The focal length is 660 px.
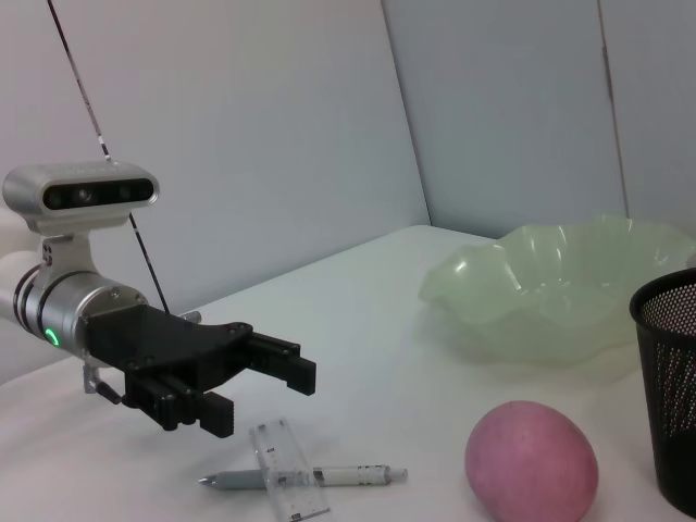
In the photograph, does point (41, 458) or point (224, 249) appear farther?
point (224, 249)

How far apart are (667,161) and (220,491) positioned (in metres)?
0.447

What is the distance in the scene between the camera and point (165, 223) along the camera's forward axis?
33.38 inches

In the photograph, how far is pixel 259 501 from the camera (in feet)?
1.411

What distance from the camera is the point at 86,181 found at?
1.349 feet

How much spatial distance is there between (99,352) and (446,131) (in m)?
0.582

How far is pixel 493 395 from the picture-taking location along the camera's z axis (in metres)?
0.481

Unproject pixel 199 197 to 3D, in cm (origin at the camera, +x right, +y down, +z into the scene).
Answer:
(-20.2, -8.5, 85.6)

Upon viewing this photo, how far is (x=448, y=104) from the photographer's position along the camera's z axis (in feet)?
2.753

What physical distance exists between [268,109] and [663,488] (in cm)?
67.0

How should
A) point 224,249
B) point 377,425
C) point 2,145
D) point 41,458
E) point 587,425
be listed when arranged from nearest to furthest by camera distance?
point 587,425
point 377,425
point 41,458
point 2,145
point 224,249

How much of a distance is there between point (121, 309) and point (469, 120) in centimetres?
51.9

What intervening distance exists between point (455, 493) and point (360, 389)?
0.533ft

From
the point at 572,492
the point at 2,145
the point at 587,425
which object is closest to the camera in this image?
the point at 572,492

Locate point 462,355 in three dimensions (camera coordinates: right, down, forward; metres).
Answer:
(0.090, 0.078, 0.553)

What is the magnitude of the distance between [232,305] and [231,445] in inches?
13.90

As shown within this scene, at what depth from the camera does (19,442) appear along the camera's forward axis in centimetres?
60.9

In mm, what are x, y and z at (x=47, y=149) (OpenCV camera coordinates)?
(-358, -132, 773)

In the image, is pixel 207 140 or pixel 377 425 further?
pixel 207 140

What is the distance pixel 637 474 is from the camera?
0.367 meters

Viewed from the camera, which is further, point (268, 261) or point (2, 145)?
point (268, 261)

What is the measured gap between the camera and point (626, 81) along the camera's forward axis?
574 mm

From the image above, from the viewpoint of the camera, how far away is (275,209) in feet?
2.953
